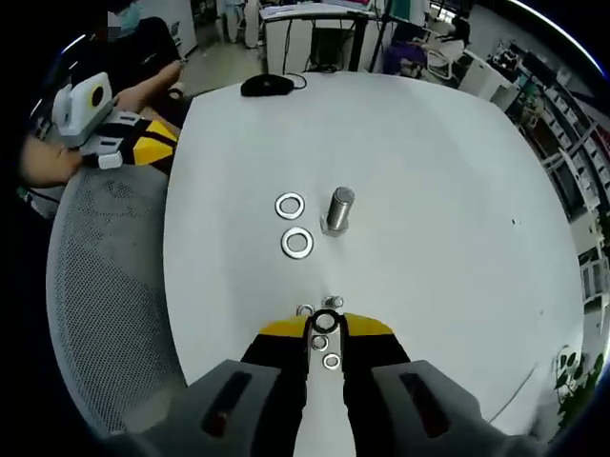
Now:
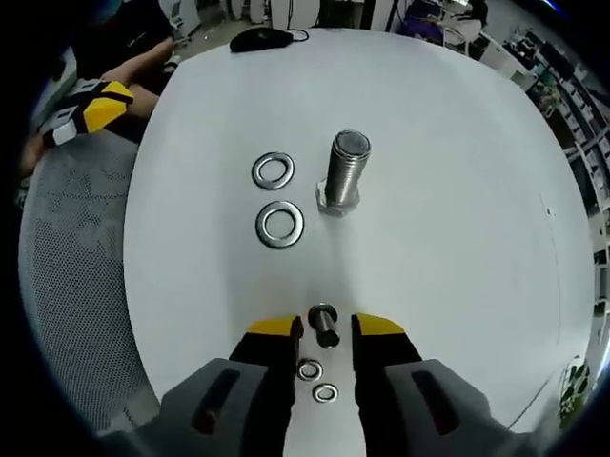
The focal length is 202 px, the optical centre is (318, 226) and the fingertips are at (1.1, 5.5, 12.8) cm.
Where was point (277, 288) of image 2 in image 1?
[297, 286]
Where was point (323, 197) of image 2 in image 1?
[325, 224]
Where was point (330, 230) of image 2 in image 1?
[331, 247]
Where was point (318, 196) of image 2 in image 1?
[322, 224]
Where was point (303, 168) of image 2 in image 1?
[310, 204]
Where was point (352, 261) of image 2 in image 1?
[346, 266]
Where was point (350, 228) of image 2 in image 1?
[343, 245]
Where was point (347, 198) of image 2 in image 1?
[340, 226]
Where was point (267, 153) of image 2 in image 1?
[284, 193]
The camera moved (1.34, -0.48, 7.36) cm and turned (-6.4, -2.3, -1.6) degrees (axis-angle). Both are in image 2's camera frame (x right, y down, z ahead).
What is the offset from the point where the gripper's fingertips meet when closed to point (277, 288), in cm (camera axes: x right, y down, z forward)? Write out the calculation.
Match in image 1: (297, 286)
Lens distortion: small
Corrected for the turn = (297, 286) rotated by (6.4, 2.3, 1.6) degrees = (304, 262)
Parallax in x = 304 - 277 = 27 px
Pixels from centre = 304 - 318 = -14 px
Depth = (focal length · move right - pixels from centre · move ahead) / parallax = (202 · 1.34 - (-14) · 7.36) / 27 = (270.68 - (-103.04)) / 27 = 373.72 / 27 = 13.8 cm
Right of the camera ≈ -2.9 cm
Down from the camera ≈ 4.5 cm
From the fingertips = (right, down, depth) - fingertips = (-2.9, 4.5, 13.8) - (1.1, 5.5, 12.8) = (-4.0, -1.0, 1.0) cm
Between the fingers? maybe
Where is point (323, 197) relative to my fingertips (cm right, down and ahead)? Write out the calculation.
Match in image 1: (325, 224)
Lens distortion: small
Corrected for the turn = (325, 224) rotated by (6.4, 2.3, 1.6) degrees = (334, 202)
Parallax in x = 334 - 323 = 11 px
Pixels from centre = 334 - 318 = 16 px
Depth = (focal length · move right - pixels from centre · move ahead) / parallax = (202 · 1.34 - 16 · 7.36) / 11 = (270.68 - 117.76) / 11 = 152.92 / 11 = 13.9 cm
Right of the camera = (x - centre x) · depth / focal length = (323 - 318) · 13.9 / 202 = 0.3 cm
Down from the camera = (y - centre y) · depth / focal length = (197 - 226) · 13.9 / 202 = -2.0 cm
From the fingertips = (right, down, depth) - fingertips = (0.3, -2.0, 13.9) - (1.1, 5.5, 12.8) = (-0.8, -7.5, 1.1) cm
Between the fingers? no
